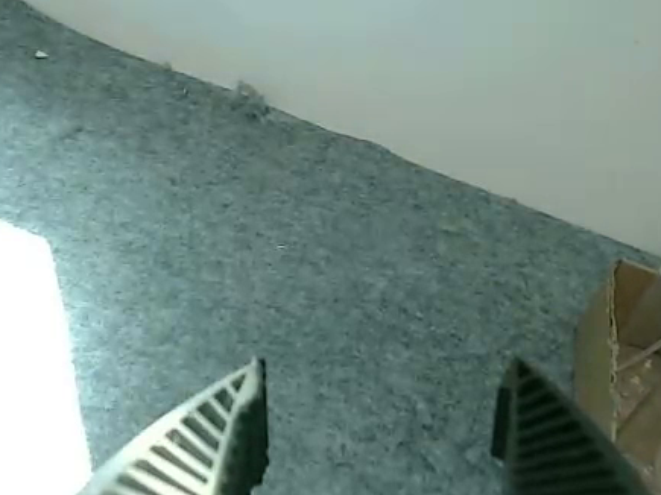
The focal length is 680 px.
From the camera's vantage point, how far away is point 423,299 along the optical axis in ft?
1.535

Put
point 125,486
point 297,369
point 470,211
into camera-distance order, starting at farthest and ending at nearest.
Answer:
point 470,211 → point 297,369 → point 125,486

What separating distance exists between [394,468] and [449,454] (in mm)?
35

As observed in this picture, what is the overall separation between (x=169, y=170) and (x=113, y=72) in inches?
5.31

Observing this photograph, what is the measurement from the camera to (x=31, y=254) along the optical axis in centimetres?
42.7

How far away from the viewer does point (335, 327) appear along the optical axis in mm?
434

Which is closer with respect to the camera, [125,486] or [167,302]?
[125,486]

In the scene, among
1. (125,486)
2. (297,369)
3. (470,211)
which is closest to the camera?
(125,486)

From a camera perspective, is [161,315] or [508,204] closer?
[161,315]

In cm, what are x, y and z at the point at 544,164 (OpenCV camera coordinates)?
(17.7, -6.8, 56.6)

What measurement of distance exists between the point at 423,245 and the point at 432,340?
9.2 centimetres

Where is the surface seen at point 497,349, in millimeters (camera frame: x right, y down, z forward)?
(109, 67, 445)

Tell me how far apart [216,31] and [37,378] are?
0.355 meters

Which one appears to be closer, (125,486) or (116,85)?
(125,486)

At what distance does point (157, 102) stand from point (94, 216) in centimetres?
15.3

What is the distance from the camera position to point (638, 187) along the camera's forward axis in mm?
547

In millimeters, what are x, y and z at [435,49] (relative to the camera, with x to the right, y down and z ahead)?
(83, -157, 550)

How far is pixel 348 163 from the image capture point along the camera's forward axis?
1.851 feet

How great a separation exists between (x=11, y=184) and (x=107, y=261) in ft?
0.313

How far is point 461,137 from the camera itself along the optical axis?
58.0 centimetres

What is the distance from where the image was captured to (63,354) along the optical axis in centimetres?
37.8

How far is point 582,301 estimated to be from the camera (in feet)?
1.621

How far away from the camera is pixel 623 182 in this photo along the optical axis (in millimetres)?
549
